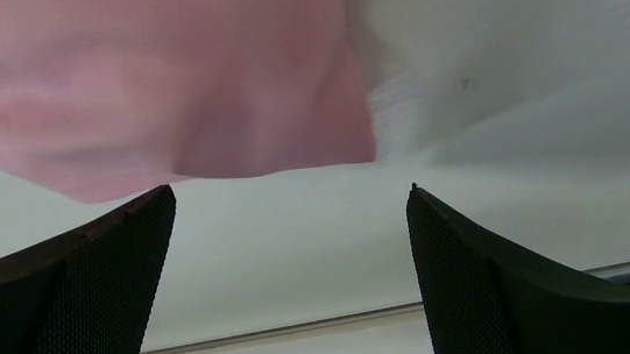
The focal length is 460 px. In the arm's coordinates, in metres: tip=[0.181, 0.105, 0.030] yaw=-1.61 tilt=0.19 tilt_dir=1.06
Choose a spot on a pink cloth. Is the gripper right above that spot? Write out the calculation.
Pink cloth: at (135, 28)
Spot straight below the gripper: (301, 152)
Gap right in the image ≈ -0.049 m
Gap up in the image ≈ 0.047 m
Image right, in the arm's axes = (cos(yaw), sin(yaw)) = (cos(-1.61), sin(-1.61)) = (-0.039, -0.999)
Image up, in the arm's axes = (-sin(yaw), cos(yaw)) = (0.999, -0.039)
Move = gap right × image right + gap up × image up = -0.049 × (-0.039, -0.999) + 0.047 × (0.999, -0.039) = (0.049, 0.047) m
Target = tip + move = (0.181, 0.105) + (0.049, 0.047) = (0.230, 0.152) m
Length of the move = √(0.049² + 0.047²) = 0.068 m
Lined up (within 0.02 m)? 0.068 ≥ 0.02, so no
